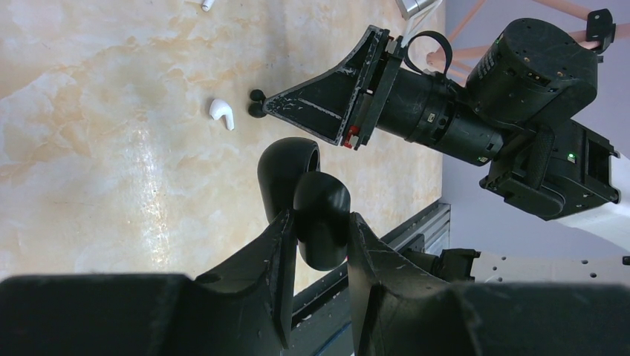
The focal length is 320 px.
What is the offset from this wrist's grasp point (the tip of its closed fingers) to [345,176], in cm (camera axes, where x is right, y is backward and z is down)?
(3.6, -30.9, -2.1)

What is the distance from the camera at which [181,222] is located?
265mm

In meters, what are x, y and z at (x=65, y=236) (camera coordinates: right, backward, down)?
(-0.163, -0.202, 0.037)

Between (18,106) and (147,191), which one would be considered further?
(147,191)

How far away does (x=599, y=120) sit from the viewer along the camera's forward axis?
25.35 inches

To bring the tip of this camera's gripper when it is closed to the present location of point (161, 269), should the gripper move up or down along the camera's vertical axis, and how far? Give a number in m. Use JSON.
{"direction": "down", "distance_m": 0.054}

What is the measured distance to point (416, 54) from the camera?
0.62 meters

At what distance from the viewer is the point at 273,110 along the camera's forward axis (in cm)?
29.6

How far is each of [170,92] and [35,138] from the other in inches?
3.59

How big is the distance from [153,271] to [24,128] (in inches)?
5.02

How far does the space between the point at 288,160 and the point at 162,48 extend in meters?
0.18

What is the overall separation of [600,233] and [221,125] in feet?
1.18

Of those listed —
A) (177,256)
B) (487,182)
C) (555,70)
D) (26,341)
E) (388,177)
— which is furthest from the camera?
(388,177)

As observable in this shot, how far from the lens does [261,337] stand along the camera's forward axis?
0.07 metres

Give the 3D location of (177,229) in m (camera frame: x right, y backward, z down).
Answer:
(-0.117, -0.262, 0.042)

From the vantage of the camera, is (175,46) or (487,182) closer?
(175,46)

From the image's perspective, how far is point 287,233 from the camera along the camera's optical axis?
0.12m

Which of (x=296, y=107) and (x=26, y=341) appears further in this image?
(x=296, y=107)

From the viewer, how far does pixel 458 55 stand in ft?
1.84

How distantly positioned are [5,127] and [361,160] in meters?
0.39

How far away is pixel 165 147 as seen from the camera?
249 mm

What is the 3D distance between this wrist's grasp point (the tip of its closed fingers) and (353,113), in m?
0.14

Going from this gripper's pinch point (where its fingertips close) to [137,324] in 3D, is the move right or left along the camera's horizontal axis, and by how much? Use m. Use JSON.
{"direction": "left", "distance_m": 0.018}

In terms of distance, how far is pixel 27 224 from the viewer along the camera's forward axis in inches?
7.39

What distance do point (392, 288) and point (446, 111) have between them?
23.3 centimetres

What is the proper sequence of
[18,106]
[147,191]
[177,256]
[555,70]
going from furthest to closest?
1. [177,256]
2. [147,191]
3. [555,70]
4. [18,106]

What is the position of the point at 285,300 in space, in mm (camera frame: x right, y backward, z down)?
(-11, -100, 38)
